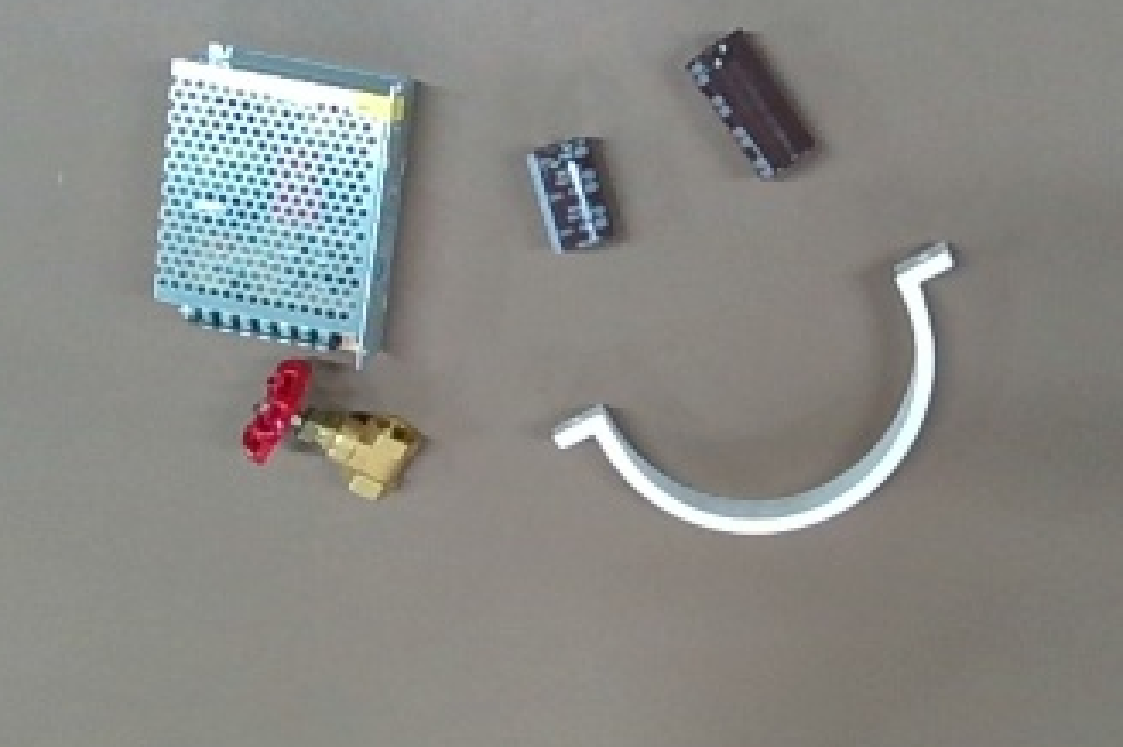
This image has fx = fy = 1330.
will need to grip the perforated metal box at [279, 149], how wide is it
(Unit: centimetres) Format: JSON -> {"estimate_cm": 10.5}
